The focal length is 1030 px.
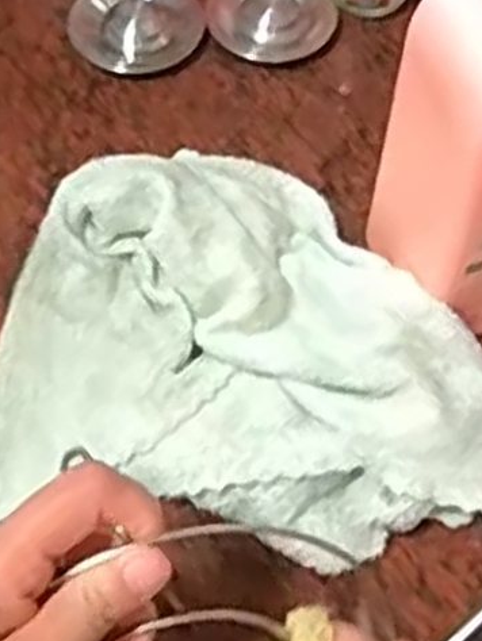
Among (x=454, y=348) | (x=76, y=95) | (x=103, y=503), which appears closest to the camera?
(x=103, y=503)

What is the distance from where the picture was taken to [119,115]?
0.626 metres

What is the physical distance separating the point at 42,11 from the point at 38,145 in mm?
117

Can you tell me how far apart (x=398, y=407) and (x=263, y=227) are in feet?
0.425

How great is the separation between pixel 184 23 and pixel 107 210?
0.178m

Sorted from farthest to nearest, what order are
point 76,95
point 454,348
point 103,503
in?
1. point 76,95
2. point 454,348
3. point 103,503

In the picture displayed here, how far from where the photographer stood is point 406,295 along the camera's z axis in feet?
1.630

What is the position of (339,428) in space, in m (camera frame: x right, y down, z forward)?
(0.045, 0.048, 0.484)

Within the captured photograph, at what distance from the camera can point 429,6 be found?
0.420 meters

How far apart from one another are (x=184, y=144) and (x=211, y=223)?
104 millimetres

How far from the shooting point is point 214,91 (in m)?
0.636

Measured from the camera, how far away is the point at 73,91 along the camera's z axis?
2.079 ft

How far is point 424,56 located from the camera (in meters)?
0.431

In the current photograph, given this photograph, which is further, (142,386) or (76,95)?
(76,95)

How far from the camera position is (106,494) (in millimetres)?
348

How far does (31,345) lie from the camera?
54.5 centimetres

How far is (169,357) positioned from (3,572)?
0.195 meters

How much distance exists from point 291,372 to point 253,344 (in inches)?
1.05

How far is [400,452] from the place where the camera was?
476 millimetres

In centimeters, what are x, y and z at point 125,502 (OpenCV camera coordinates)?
(-3.7, 5.8, 35.1)

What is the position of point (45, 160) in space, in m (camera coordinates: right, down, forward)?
(-0.115, -0.095, 0.608)

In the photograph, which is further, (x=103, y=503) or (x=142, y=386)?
(x=142, y=386)
